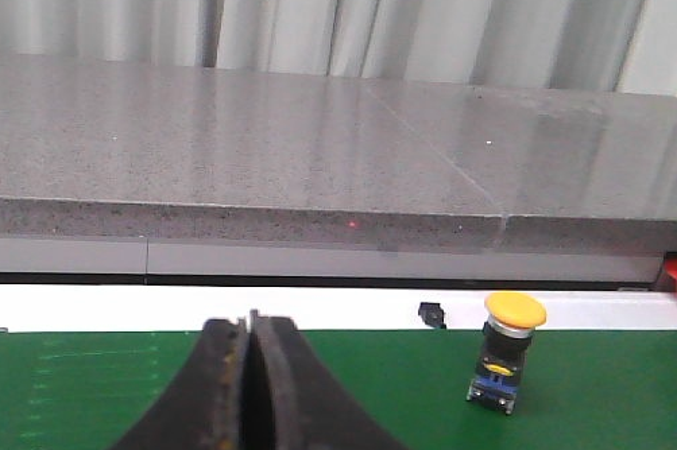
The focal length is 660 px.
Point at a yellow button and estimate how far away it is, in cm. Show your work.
Pixel: (514, 309)
Edges: (487, 309), (544, 309)
Size in pixels = 544 - 487 = 57 px
Actual size ≈ 3.7 cm
Depth = focal length * actual size / size in pixels = 660 * 3.7 / 57 = 42.8 cm
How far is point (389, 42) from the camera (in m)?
1.250
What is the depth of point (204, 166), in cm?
75.5
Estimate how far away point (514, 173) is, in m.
0.833
